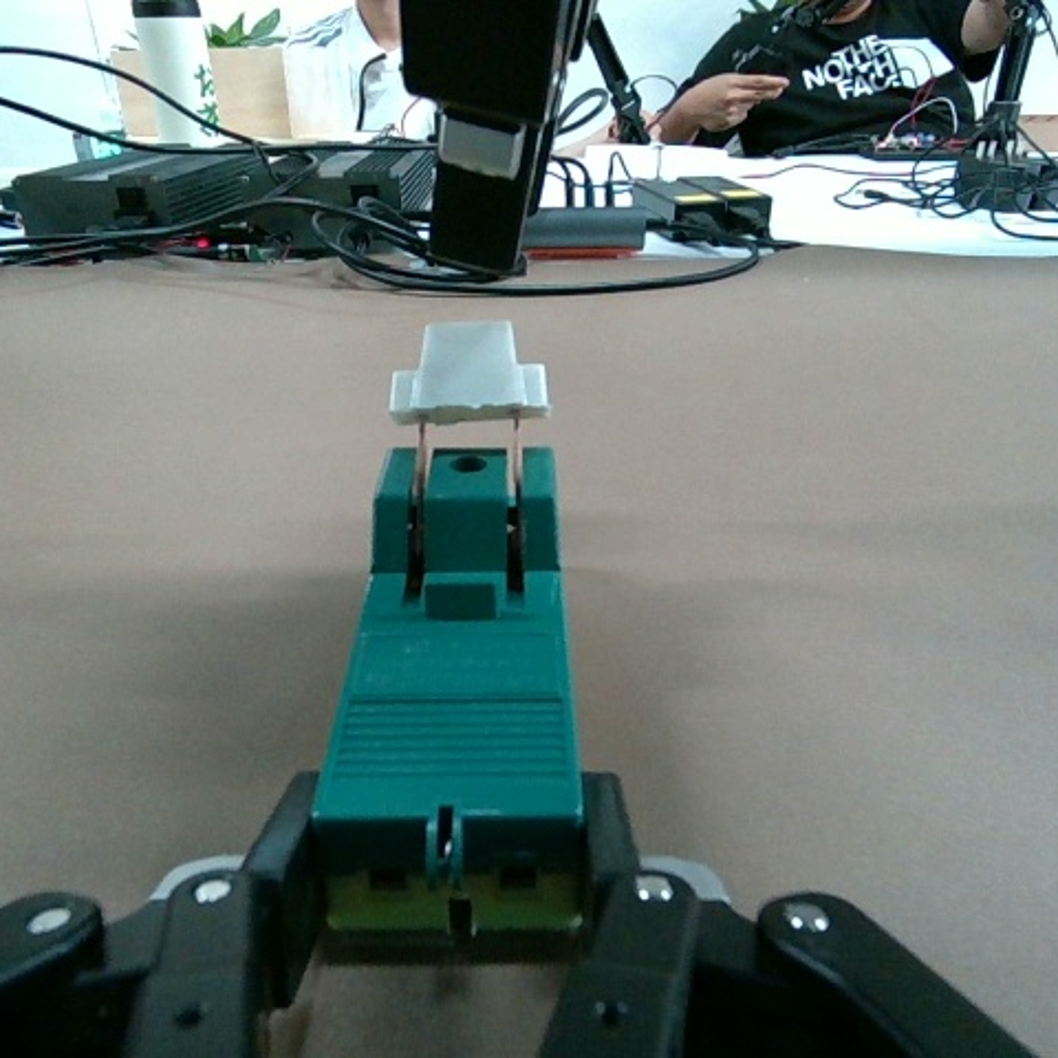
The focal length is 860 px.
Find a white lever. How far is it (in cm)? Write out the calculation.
Position in the image: (470, 373)
Edge pixels: (393, 377), (543, 369)
Size in pixels = sqrt((543 - 393)^2 + (377 - 369)^2) = 150 px
True size ≈ 3.8 cm
Depth = focal length * true size / size in pixels = 860 * 3.8 / 150 = 21.8 cm
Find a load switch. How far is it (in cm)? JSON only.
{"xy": [448, 730], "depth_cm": 14.8}
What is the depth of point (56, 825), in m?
0.170
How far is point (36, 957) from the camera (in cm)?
10.0
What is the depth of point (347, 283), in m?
0.552
